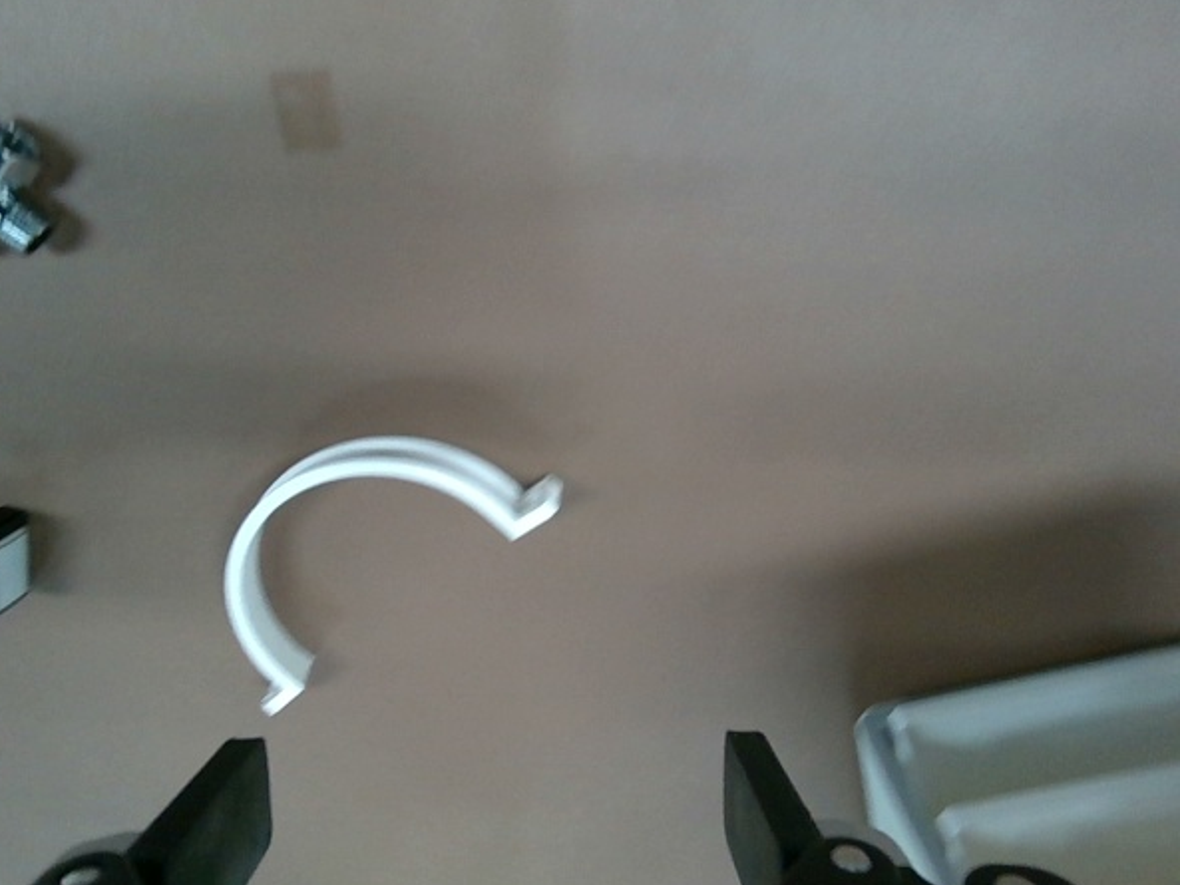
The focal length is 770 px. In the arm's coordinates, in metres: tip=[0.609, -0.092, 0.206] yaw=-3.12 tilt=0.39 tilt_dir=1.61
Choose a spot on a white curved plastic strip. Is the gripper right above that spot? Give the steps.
White curved plastic strip: pixel (514, 508)
Spot straight below the gripper: (520, 382)
Gap right in the image ≈ -0.004 m
Gap up in the image ≈ -0.058 m
Image right, in the arm's axes = (cos(yaw), sin(yaw)) = (cos(-3.12), sin(-3.12)) = (-1.000, -0.022)
Image up, in the arm's axes = (-sin(yaw), cos(yaw)) = (0.022, -1.000)
Move = gap right · image right + gap up · image up = -0.004 · (-1.000, -0.022) + (-0.058) · (0.022, -1.000) = (0.003, 0.058) m
New position = tip + move = (0.609, -0.092) + (0.003, 0.058) = (0.612, -0.034) m
Length of the move = √(0.003² + 0.058²) = 0.058 m
Lined up (within 0.02 m)? 0.058 ≥ 0.02, so no
